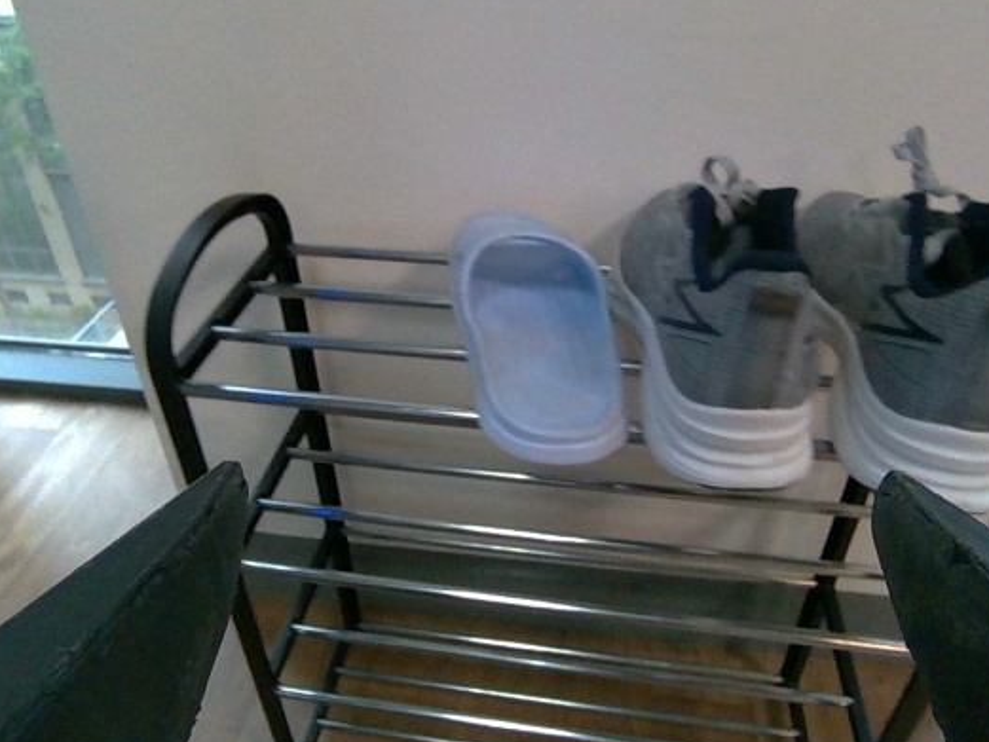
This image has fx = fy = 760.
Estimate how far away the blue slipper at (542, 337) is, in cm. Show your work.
Physical size ≈ 8.6 cm
Endpoints: (468, 353), (611, 324)
Size in pixels = √((611 - 468)² + (353 - 324)²) = 146 px
Distance = focal length × physical size / size in pixels = 760 × 8.6 / 146 = 44.8 cm
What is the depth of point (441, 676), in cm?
82.9
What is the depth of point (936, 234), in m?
0.335
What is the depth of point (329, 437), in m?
0.704
